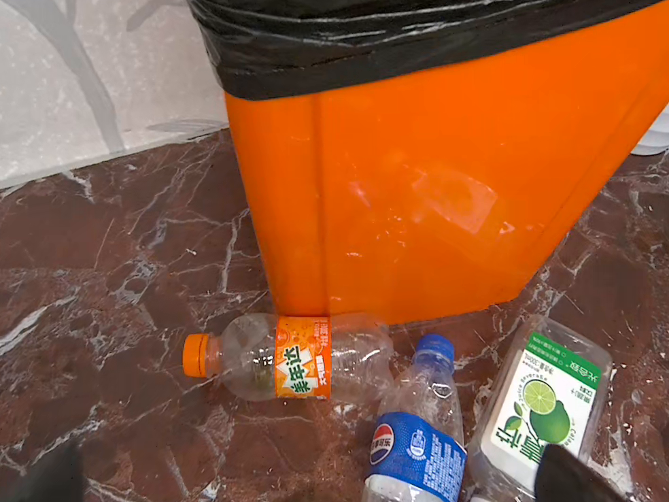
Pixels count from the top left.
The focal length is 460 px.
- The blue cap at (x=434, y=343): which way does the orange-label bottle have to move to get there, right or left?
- right
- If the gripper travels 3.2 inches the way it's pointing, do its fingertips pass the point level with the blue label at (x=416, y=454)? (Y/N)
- N
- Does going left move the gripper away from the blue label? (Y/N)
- Y
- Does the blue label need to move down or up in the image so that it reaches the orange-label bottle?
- up
